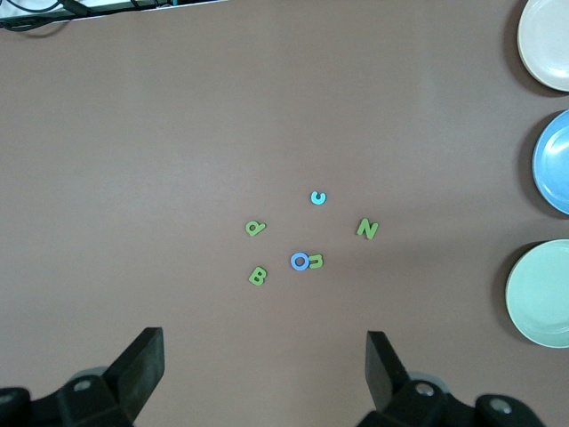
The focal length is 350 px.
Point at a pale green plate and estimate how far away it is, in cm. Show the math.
Location: (538, 280)
Endpoints: (537, 246), (537, 342)
Size in the image = 342 - 246 = 96 px
Real size ~ 17.5 cm
Distance from the camera = focal length * real size / size in the image = 350 * 17.5 / 96 = 63.8 cm
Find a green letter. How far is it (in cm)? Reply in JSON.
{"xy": [364, 226], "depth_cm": 62.5}
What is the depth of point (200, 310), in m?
0.640
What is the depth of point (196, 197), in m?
0.625
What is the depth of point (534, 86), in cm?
61.2
